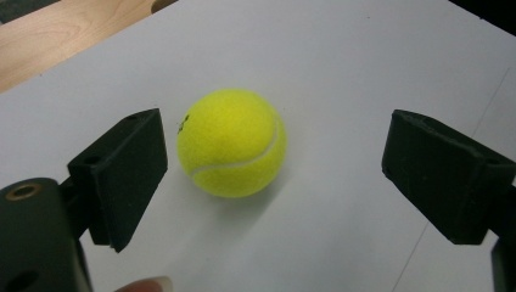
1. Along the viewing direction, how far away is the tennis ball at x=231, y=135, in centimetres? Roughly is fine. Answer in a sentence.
The tennis ball at x=231, y=135 appears at a camera distance of 13 cm.
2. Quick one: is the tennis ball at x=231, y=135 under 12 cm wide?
yes
